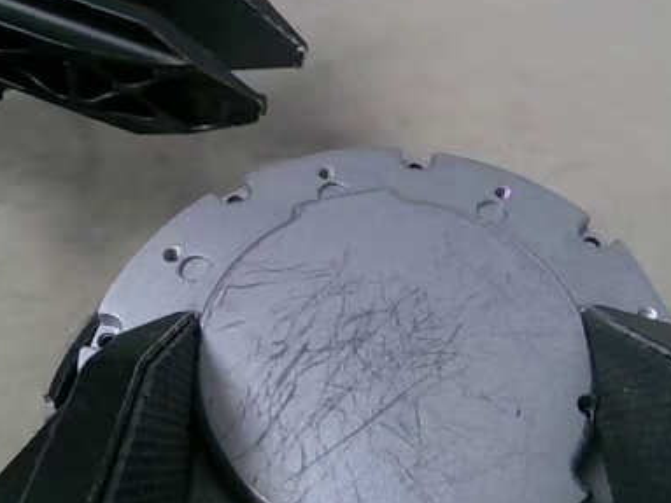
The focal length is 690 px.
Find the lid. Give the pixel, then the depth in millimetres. x=395, y=333, 98 mm
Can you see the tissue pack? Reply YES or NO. NO
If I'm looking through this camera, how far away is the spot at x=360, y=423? 89 mm
